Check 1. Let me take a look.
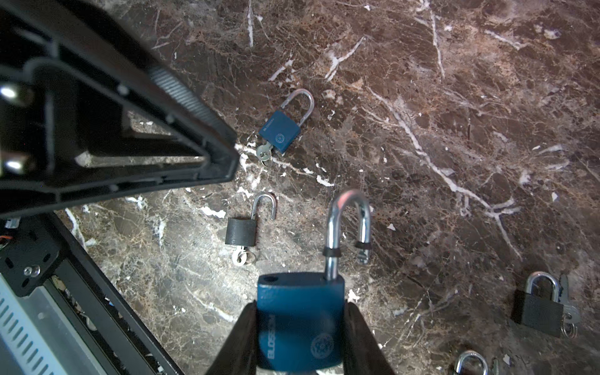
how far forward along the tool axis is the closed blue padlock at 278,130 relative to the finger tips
Approx. 185 millimeters
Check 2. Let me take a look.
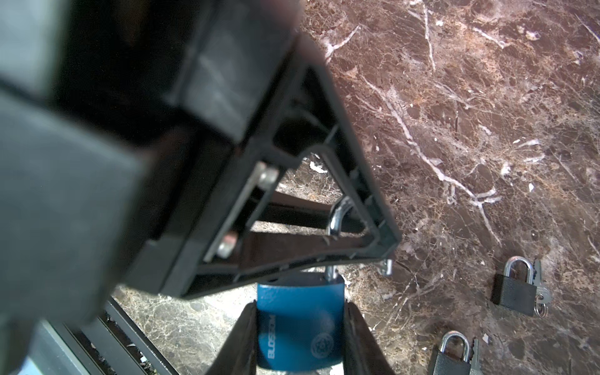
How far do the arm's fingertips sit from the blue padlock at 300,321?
Approx. 13 millimeters
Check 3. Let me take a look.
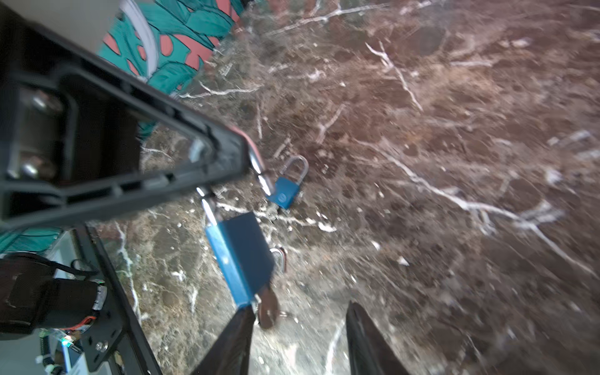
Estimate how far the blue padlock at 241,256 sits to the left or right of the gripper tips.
22 millimeters left
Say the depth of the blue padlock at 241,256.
Approx. 88 millimeters
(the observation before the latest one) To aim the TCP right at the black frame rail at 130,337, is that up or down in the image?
Down
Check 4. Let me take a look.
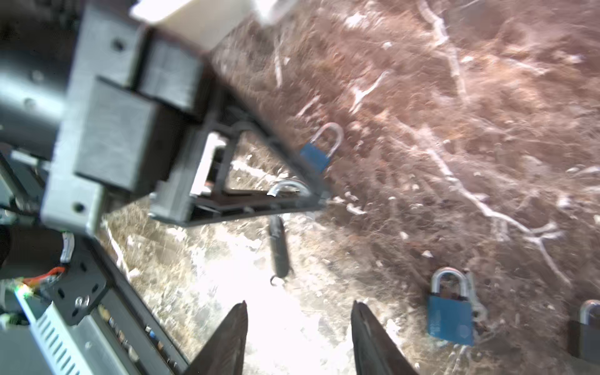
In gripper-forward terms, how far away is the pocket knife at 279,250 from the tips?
Approx. 129 millimeters
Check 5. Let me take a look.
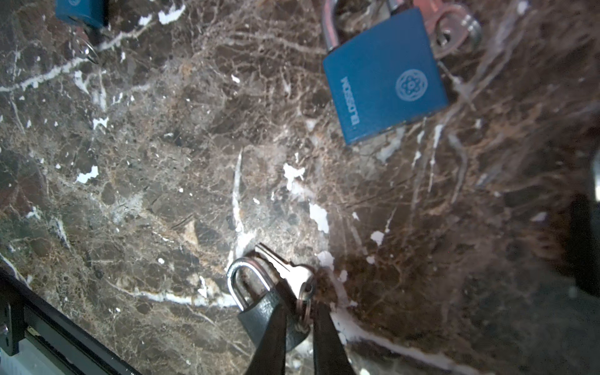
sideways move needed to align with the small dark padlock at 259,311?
18 millimeters left
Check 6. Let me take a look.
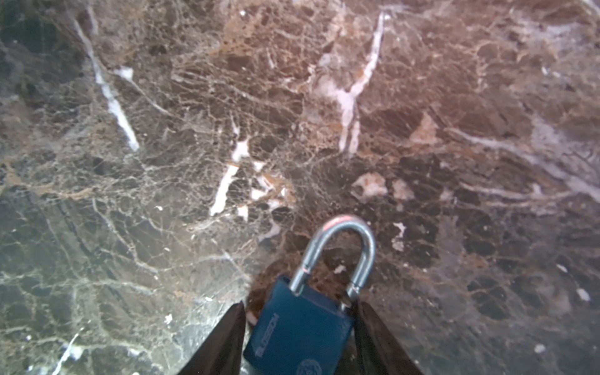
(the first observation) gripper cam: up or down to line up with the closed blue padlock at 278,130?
Up
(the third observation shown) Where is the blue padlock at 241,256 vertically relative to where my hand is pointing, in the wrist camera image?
26 millimeters up
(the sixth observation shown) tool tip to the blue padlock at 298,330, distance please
Approx. 9 millimeters
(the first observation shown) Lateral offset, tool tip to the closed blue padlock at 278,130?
19 millimeters left
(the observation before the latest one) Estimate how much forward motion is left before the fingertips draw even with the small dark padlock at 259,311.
Approx. 9 millimeters
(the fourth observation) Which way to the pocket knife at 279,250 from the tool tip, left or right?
Left
